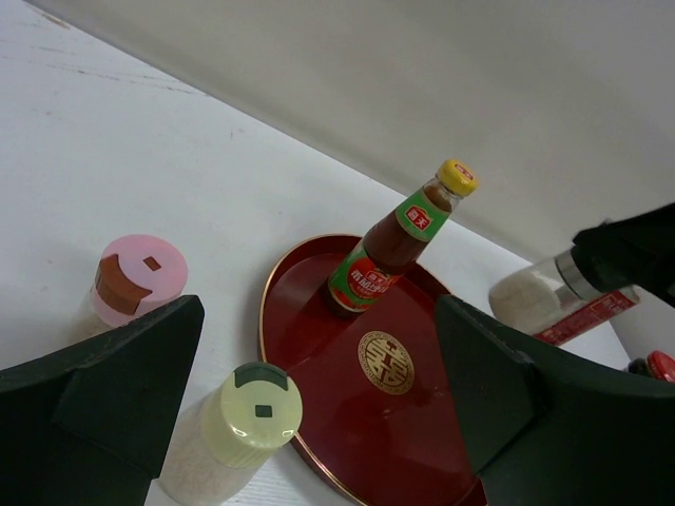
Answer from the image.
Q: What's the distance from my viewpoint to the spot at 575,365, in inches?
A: 3.2 inches
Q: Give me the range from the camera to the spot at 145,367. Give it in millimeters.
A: 106 millimeters
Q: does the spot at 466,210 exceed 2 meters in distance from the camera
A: No
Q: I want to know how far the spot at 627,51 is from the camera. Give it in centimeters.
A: 52.9 centimeters
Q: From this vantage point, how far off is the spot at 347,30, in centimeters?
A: 52.9 centimeters
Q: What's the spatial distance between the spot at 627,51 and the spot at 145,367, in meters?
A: 0.676 meters
